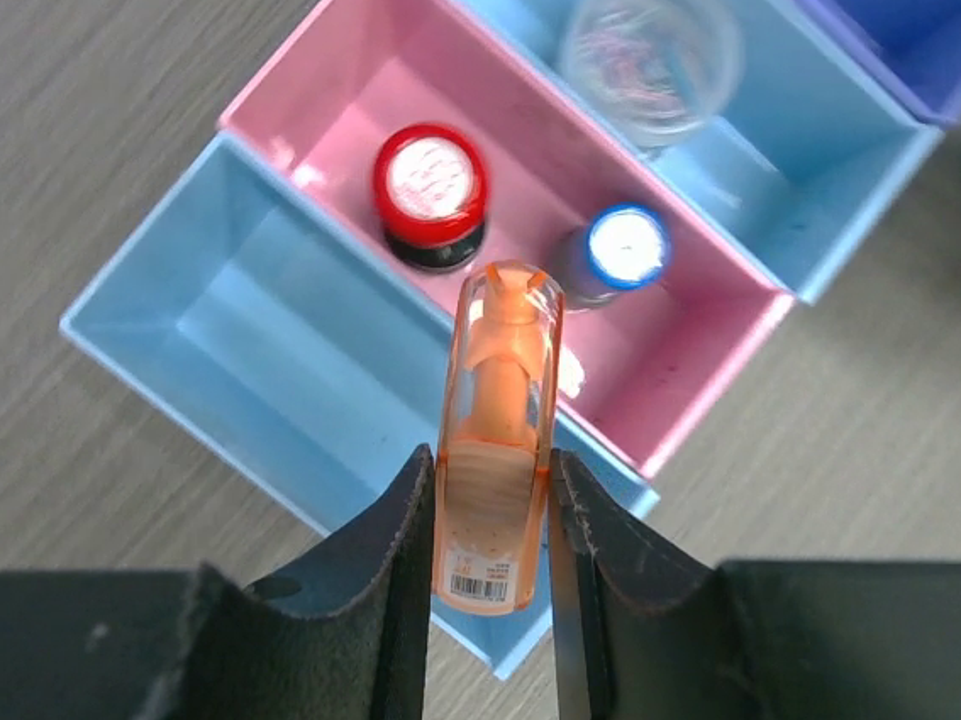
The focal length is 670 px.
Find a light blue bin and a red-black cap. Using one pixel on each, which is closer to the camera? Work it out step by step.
Light blue bin: at (243, 314), depth ≈ 25.8 cm
Red-black cap: at (431, 187), depth ≈ 19.2 cm
Depths: 19.2 < 25.8
Closer: red-black cap
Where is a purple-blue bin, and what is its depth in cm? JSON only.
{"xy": [931, 31], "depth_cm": 26.9}
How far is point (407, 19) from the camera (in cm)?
22.5
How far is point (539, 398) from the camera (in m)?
0.14
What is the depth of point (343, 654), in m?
0.05
